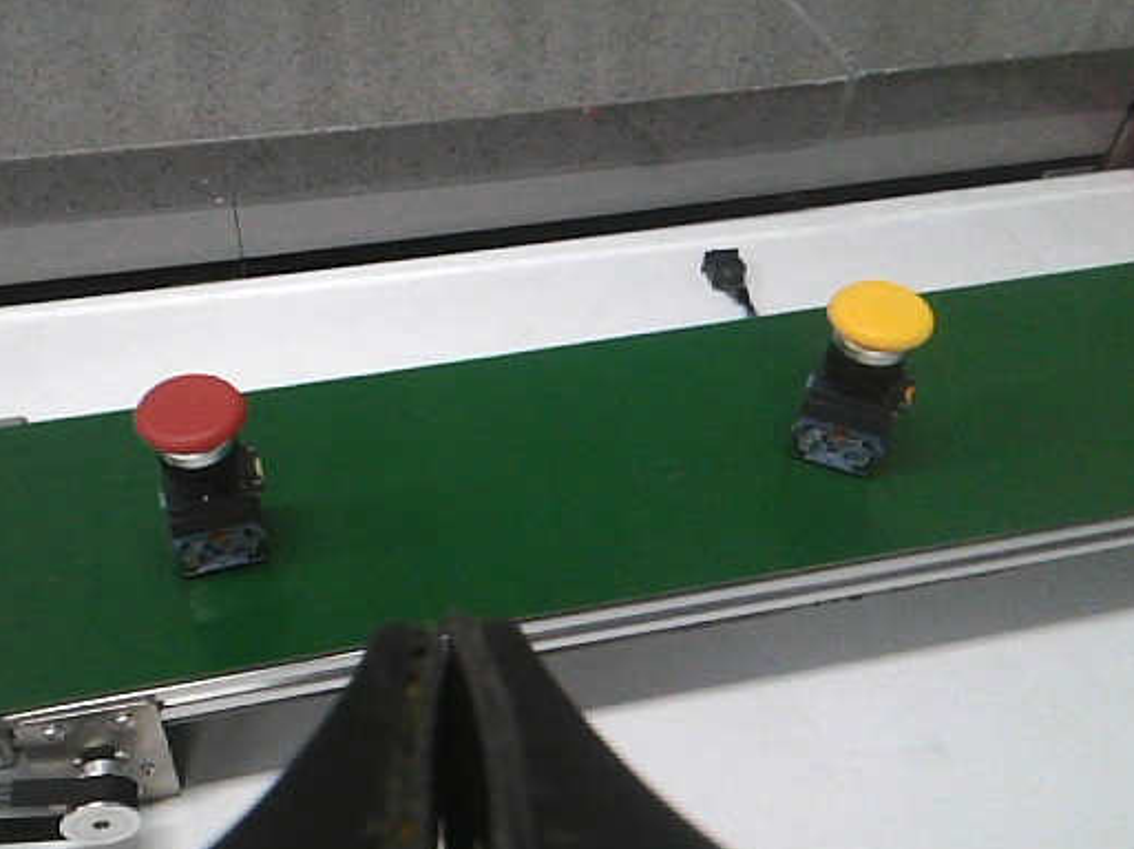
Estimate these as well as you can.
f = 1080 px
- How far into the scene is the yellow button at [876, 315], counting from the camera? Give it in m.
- Roughly 0.408 metres
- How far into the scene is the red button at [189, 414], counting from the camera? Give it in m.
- Roughly 0.376 metres
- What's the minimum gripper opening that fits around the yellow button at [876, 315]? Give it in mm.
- Roughly 37 millimetres
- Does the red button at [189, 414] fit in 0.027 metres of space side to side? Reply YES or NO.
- NO
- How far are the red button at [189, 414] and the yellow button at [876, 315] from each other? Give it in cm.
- Roughly 25.5 centimetres
